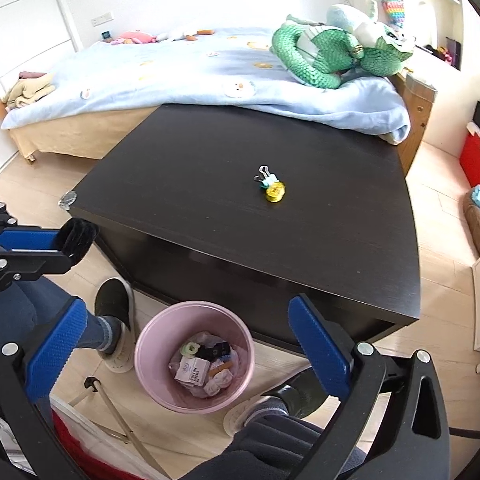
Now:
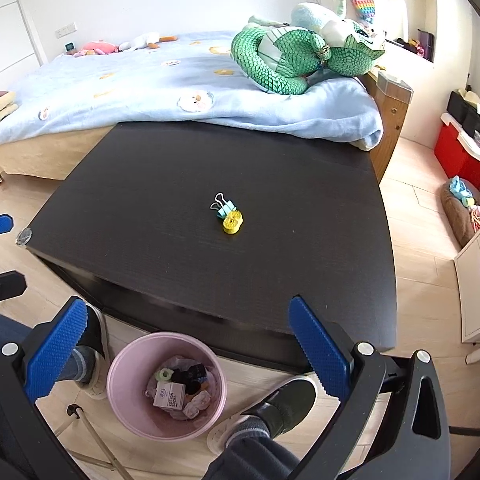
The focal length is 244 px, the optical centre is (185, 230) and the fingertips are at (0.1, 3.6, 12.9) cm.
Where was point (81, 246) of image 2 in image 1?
[128, 207]
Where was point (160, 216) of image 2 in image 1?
[206, 184]
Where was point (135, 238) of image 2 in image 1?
[182, 202]
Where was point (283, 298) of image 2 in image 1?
[318, 268]
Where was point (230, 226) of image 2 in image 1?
[273, 194]
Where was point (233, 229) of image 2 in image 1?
[276, 197]
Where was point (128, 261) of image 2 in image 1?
[176, 222]
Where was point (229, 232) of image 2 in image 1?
[272, 200]
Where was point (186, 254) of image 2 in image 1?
[232, 217]
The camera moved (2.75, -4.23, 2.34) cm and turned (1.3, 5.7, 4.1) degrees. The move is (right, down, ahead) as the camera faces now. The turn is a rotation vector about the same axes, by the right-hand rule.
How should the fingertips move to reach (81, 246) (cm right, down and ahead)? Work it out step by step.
Same point in image 1: (128, 207)
Lens distortion: small
With the camera's turn undone = (128, 207) rotated by (-1.3, -5.7, -4.1) degrees = (100, 217)
Disparity in y = 217 - 246 = -29 px
Pixels from centre = 217 - 230 = -13 px
Depth = (focal length * move down - pixels from centre * move ahead) / disparity = (244 * (-4.23) - (-13) * 2.34) / (-29) = (-1032.12 - (-30.42)) / (-29) = -1001.7 / (-29) = 34.5 cm
Right of the camera ≈ -15.8 cm
Down from the camera ≈ 2.4 cm
Offset = (right, down, depth) - fingertips = (-15.8, 2.4, 34.5) - (0.1, 3.6, 12.9) = (-15.9, -1.2, 21.6) cm
Would the fingertips close on that exact spot? no
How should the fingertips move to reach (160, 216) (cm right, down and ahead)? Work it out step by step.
Same point in image 1: (206, 184)
Lens distortion: small
With the camera's turn undone = (206, 184) rotated by (-1.3, -5.7, -4.1) degrees = (179, 189)
Disparity in y = 189 - 216 = -27 px
Pixels from centre = 189 - 230 = -41 px
Depth = (focal length * move down - pixels from centre * move ahead) / disparity = (244 * (-4.23) - (-41) * 2.34) / (-27) = (-1032.12 - (-95.94)) / (-27) = -936.18 / (-27) = 34.7 cm
Right of the camera = (x - centre x) * depth / focal length = (160 - 185) * 34.7 / 244 = -3.6 cm
Down from the camera = (y - centre y) * depth / focal length = (216 - 230) * 34.7 / 244 = -2.0 cm
Offset = (right, down, depth) - fingertips = (-3.6, -2.0, 34.7) - (0.1, 3.6, 12.9) = (-3.7, -5.6, 21.8) cm
Would the fingertips close on that exact spot? no
